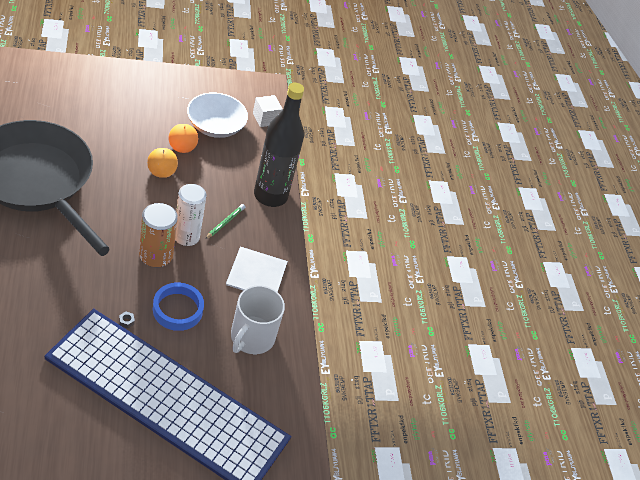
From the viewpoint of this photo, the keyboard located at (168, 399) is 5 ft away.
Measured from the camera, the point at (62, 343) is 5 ft away.
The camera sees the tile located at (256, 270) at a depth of 6 ft.
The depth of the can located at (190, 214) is 6 ft.
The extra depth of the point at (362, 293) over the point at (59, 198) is 4 ft.
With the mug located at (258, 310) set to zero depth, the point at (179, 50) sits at 6 ft.
